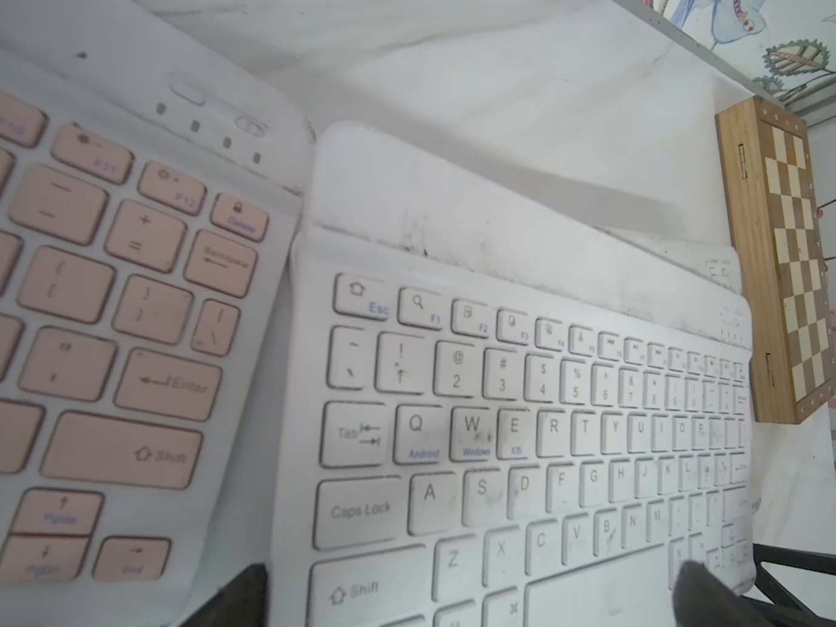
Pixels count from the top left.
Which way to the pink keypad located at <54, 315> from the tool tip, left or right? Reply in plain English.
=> In the photo, the pink keypad located at <54, 315> is found to the left of the gripper.
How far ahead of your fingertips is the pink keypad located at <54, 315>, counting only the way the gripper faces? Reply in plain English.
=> In the pointing direction, the distance still to close between the jaws and the pink keypad located at <54, 315> is 2.8 centimetres.
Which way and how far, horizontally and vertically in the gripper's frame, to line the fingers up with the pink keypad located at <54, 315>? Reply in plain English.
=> To line the gripper up with the pink keypad located at <54, 315> in its own frame, it should move 10.0 centimetres left and 5.2 centimetres up.
